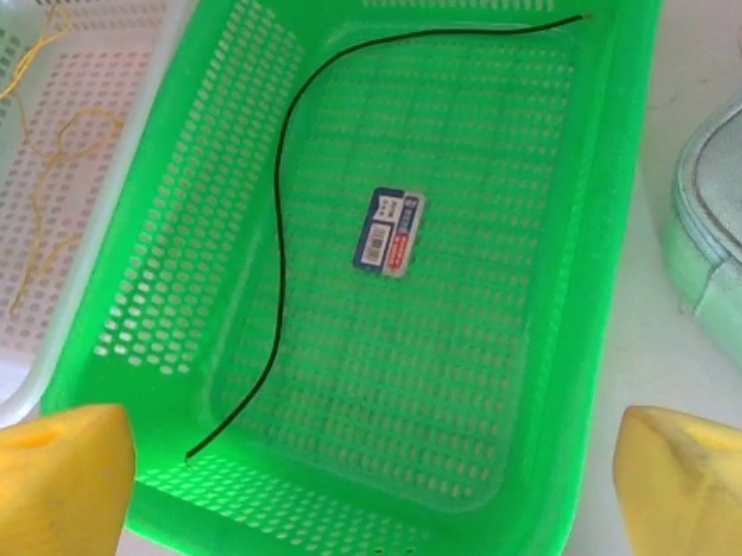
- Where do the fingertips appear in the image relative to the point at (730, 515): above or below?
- above
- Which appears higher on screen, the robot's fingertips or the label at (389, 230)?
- the label at (389, 230)
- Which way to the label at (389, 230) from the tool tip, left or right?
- right
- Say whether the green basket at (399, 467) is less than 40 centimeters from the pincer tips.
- yes
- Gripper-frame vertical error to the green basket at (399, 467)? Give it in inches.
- down by 8.5 inches
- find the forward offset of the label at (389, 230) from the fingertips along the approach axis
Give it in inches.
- 11.4 inches
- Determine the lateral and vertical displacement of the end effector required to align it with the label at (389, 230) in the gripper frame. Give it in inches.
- right by 0.4 inches; down by 5.0 inches
